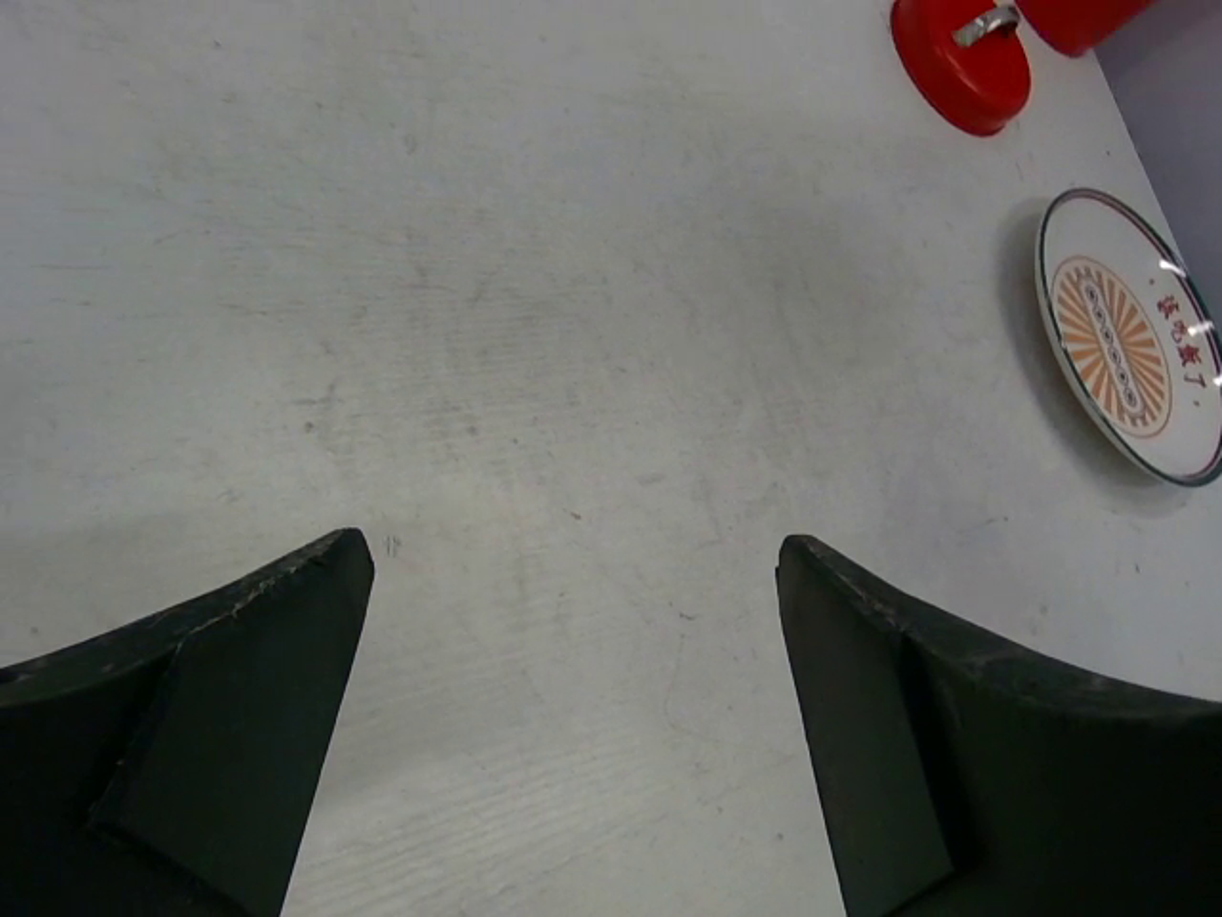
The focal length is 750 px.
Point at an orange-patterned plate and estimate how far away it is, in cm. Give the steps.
Pixel: (1127, 319)
Endpoints: (1062, 194), (1206, 482)
Apparent size = sqrt((1206 - 1062)^2 + (482 - 194)^2) = 322 px
Physical size: about 19.9 cm
Distance = focal length * physical size / apparent size = 750 * 19.9 / 322 = 46.4 cm
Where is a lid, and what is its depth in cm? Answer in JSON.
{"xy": [961, 52], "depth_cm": 45.4}
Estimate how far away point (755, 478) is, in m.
0.315
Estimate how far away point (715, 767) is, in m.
0.270
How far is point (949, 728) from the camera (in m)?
0.076
